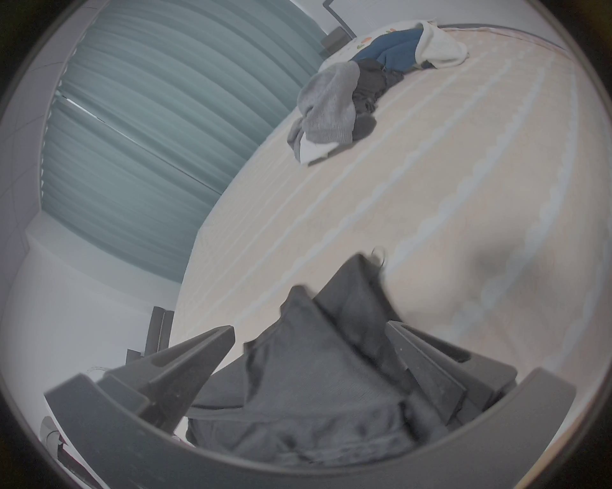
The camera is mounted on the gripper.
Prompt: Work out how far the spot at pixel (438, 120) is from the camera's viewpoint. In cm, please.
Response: about 15.1 cm

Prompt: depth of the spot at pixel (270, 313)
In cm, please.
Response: about 22.2 cm

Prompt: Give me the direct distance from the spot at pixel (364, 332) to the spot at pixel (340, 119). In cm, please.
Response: about 29.2 cm

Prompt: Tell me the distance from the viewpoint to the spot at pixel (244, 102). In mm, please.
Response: about 1033 mm

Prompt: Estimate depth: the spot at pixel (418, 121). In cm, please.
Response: about 17.6 cm

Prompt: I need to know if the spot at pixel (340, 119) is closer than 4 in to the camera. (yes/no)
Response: no

